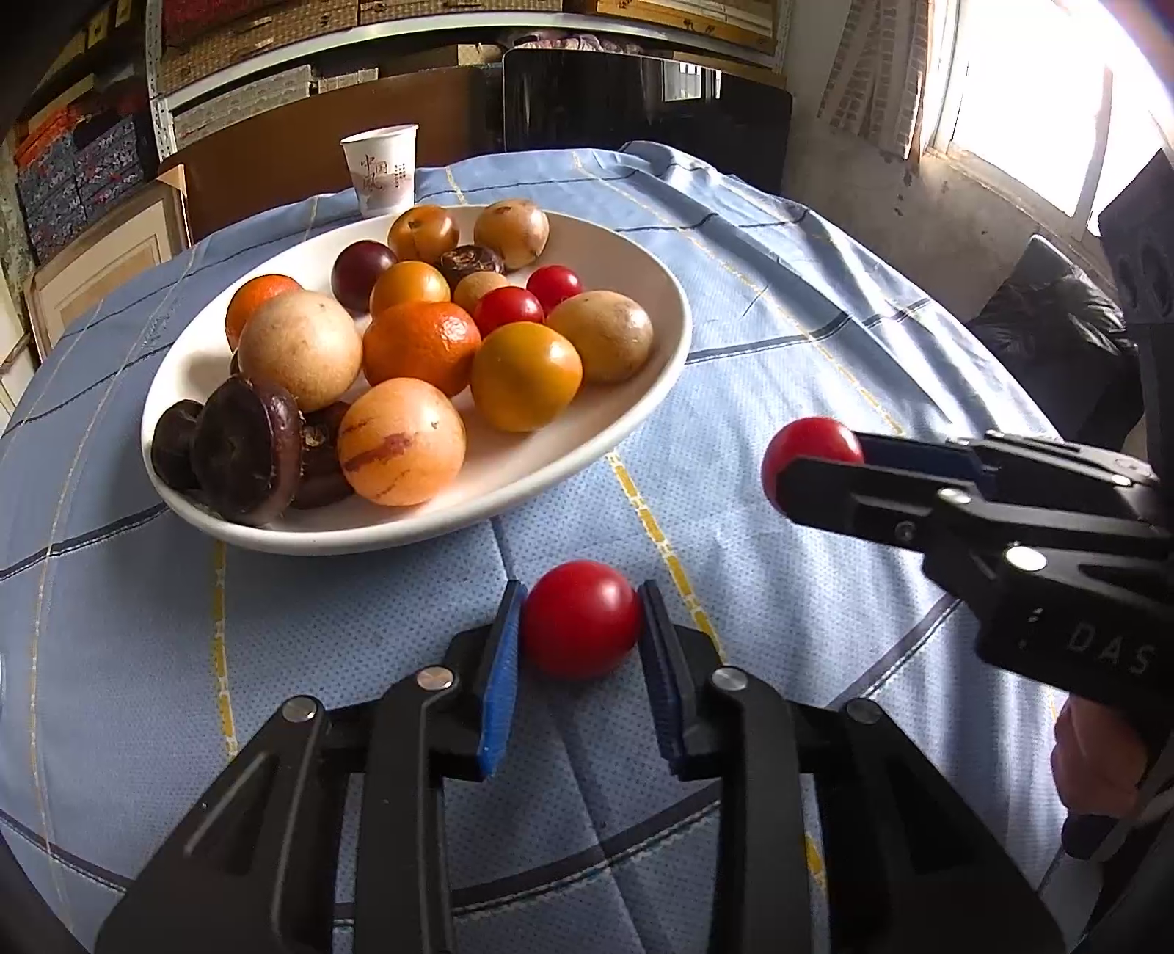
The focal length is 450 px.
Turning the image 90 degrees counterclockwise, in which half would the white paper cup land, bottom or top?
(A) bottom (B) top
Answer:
A
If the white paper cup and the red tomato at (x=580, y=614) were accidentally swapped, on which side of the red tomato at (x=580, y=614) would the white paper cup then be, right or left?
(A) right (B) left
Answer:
A
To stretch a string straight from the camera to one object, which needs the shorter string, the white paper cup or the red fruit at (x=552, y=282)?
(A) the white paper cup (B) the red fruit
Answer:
B
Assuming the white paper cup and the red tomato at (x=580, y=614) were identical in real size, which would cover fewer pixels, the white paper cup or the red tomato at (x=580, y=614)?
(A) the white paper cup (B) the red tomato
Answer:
A
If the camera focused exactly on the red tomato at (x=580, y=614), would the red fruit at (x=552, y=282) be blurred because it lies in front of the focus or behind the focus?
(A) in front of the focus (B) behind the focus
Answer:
B
